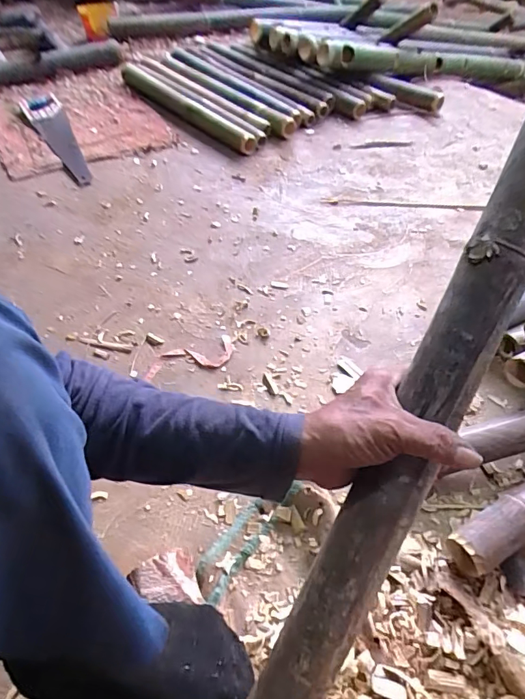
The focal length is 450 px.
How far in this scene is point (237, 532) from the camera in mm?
588

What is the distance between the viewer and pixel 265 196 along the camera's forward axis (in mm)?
1099

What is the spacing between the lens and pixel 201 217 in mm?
1041

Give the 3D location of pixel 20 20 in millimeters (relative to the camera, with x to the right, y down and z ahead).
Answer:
(-857, -1166, 1590)

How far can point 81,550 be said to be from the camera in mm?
219

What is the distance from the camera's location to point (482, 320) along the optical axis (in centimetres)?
35.4

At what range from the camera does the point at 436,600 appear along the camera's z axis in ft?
1.710

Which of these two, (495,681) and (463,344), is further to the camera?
(495,681)

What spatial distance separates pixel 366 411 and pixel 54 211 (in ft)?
3.154

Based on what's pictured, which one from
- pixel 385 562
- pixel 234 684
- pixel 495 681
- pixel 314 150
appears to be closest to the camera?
pixel 385 562

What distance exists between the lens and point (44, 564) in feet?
0.734

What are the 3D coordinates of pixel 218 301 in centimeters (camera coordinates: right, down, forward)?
(-8.5, -9.2, 86.3)

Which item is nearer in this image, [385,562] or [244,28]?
[385,562]

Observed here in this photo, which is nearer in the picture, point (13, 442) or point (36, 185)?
point (13, 442)

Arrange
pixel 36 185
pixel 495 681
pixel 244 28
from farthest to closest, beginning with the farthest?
1. pixel 244 28
2. pixel 36 185
3. pixel 495 681

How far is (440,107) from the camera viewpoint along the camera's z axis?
1.359 metres

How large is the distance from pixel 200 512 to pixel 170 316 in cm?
37.7

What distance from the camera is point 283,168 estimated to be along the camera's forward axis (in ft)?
3.848

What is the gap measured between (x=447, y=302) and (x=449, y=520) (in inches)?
14.48

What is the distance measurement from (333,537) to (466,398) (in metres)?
0.153

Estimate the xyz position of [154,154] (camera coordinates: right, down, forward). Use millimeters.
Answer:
(-287, -516, 1186)

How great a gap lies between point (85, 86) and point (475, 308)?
1.520m

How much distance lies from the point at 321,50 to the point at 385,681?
139.3cm
